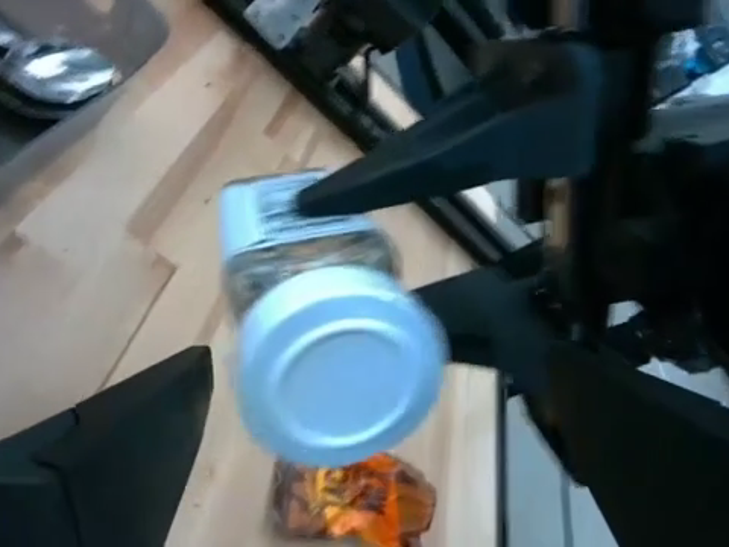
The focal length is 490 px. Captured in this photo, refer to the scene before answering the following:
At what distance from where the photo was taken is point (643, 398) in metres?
0.080

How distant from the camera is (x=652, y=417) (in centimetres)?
7.8

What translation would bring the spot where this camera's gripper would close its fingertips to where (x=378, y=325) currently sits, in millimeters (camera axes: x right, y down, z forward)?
(-1, -10, -10)

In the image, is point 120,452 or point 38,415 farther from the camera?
point 38,415

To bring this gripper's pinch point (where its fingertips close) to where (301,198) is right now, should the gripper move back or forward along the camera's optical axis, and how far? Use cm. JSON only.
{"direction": "forward", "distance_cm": 2.7}

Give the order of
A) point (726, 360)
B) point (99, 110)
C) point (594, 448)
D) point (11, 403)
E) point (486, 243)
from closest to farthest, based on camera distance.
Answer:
point (594, 448)
point (726, 360)
point (11, 403)
point (99, 110)
point (486, 243)

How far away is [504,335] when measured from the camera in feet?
0.517

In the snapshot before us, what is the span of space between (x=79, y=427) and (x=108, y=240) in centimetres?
26.7

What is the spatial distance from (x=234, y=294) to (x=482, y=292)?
0.319ft

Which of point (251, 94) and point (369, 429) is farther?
point (251, 94)

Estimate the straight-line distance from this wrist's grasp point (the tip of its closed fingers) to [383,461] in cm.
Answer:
27.7

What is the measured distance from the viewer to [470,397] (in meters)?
0.514

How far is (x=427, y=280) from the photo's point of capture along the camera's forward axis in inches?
21.76

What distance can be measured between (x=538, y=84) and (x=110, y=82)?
0.946 feet

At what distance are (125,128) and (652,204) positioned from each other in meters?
0.336

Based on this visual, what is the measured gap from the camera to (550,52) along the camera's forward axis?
0.121 m

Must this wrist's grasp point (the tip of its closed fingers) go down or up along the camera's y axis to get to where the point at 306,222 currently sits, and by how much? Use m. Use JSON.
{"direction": "up", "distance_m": 0.034}

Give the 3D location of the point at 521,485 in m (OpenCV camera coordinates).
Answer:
(0.158, 0.214, 0.502)

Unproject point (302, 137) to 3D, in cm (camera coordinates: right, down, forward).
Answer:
(-6.3, -13.8, 49.7)

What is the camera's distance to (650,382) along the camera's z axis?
0.087 meters

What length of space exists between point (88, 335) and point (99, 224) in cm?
7.4

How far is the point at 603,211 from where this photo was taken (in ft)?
0.478

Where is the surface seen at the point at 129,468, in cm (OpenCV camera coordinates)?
(-3.5, 2.9, 7.1)

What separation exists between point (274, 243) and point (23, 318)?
203 mm

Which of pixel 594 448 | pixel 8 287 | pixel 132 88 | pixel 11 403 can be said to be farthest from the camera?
pixel 132 88

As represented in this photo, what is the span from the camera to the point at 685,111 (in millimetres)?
148

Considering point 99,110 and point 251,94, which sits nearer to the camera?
point 99,110
